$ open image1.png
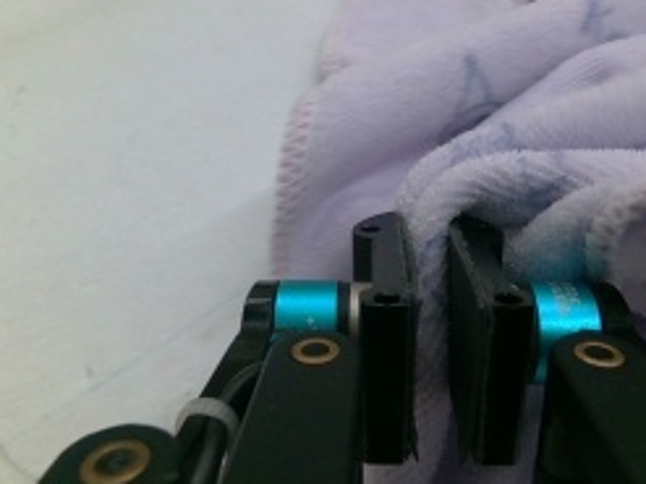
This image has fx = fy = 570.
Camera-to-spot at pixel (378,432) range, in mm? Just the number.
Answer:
82
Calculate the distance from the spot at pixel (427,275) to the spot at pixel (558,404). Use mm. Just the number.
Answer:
34
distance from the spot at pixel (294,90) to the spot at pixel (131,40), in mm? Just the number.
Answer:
68
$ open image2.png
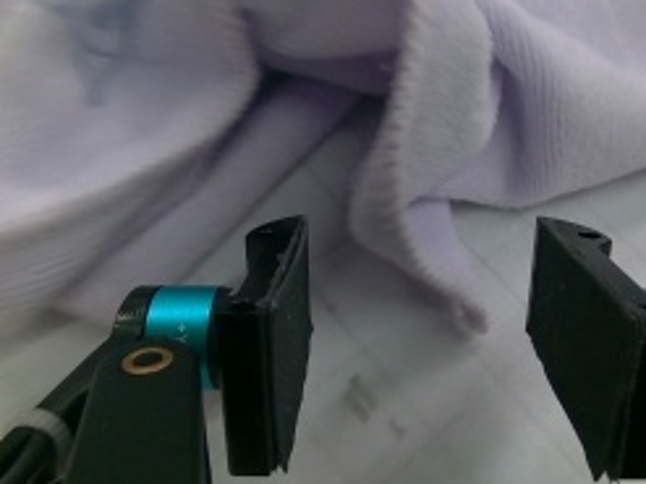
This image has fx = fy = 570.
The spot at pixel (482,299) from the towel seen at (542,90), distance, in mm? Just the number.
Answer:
50
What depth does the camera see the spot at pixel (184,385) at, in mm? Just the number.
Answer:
67
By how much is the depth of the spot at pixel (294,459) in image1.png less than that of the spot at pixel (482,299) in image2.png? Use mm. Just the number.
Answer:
80
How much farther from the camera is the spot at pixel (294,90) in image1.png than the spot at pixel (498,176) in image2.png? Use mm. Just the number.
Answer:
46
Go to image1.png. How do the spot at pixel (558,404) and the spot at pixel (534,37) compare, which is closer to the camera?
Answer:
spot at pixel (558,404)
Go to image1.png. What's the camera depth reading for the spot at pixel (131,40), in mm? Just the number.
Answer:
209
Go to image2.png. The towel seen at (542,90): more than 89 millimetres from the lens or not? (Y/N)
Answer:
Y
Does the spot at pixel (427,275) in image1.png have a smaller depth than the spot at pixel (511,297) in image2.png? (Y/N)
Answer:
Y
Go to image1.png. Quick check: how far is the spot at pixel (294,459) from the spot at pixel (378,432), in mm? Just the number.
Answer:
31
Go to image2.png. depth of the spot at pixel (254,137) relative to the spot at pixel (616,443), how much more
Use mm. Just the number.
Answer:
74
